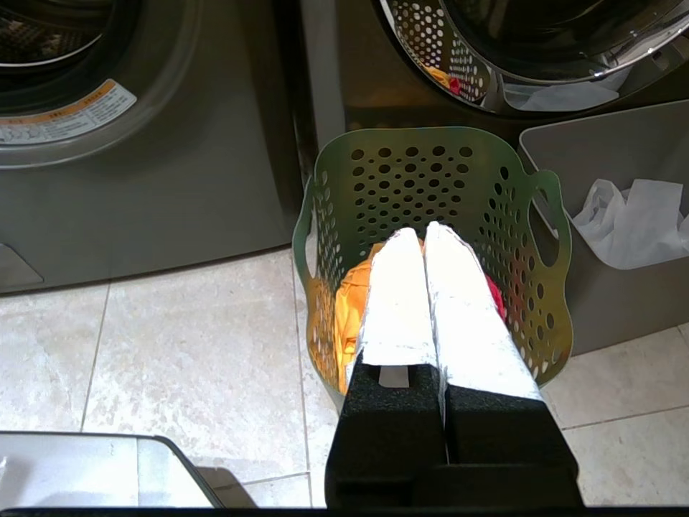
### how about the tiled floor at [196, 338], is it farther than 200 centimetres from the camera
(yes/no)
No.

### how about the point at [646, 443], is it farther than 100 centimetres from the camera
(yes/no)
No.

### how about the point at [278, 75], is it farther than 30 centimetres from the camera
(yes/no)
Yes.

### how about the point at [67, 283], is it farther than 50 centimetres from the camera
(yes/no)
Yes.

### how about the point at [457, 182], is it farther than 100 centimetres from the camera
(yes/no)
No.

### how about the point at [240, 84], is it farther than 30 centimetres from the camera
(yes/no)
Yes.

